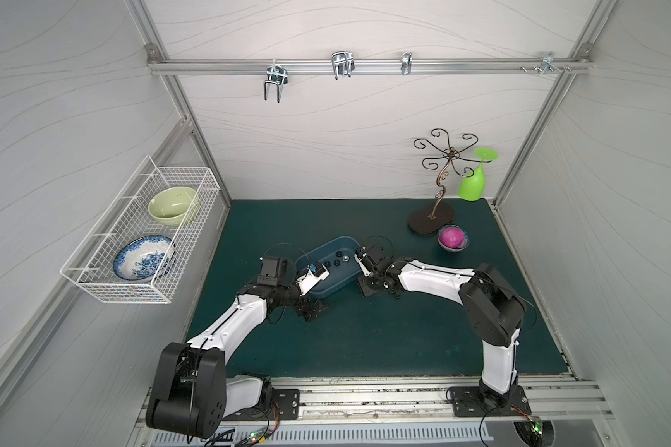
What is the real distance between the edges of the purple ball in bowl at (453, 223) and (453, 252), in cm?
11.2
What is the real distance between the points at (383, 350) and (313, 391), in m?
0.227
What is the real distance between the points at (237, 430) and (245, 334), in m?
0.363
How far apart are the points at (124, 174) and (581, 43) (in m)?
1.249
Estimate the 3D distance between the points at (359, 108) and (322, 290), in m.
0.601
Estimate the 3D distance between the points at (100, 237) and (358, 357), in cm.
70.2
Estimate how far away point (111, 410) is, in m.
0.651
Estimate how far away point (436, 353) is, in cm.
83.9
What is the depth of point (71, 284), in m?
0.537
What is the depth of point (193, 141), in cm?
100.1
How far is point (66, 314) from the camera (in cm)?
52.6
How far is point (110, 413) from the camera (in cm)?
64.8
